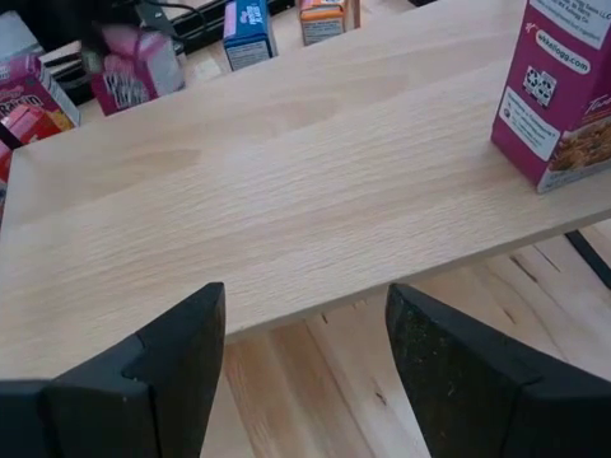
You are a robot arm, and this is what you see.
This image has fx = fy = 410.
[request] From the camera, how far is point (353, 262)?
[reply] It's 21 centimeters away.
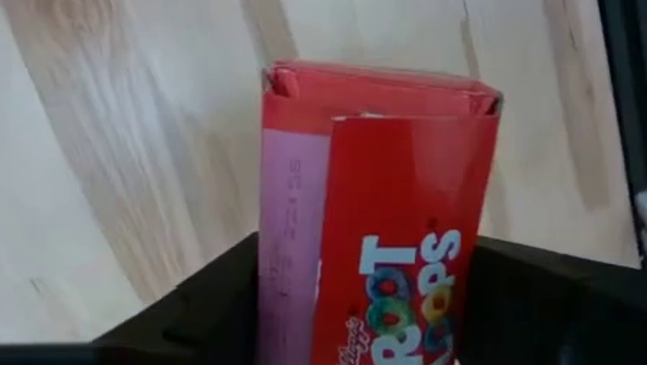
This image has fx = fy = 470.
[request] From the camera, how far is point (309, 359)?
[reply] It's 8 centimeters away.
